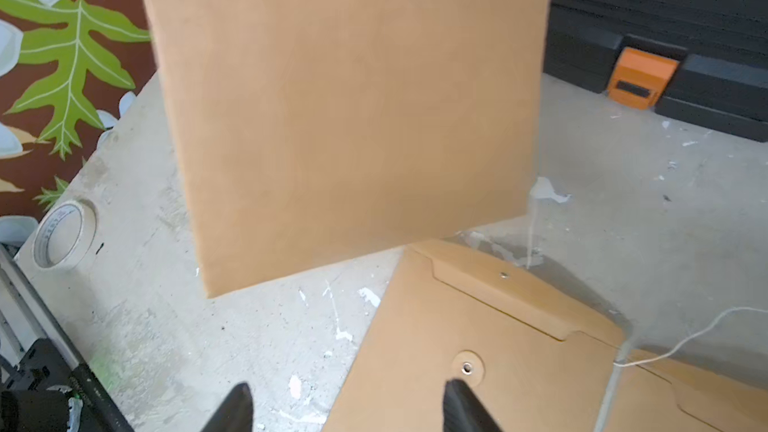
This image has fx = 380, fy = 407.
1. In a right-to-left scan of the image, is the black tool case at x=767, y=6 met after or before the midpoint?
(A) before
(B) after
(A) before
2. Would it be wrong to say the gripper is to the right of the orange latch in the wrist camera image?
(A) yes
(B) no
(A) yes
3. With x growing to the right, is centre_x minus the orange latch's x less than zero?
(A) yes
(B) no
(A) yes
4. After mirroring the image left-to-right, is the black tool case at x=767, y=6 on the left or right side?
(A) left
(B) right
(A) left
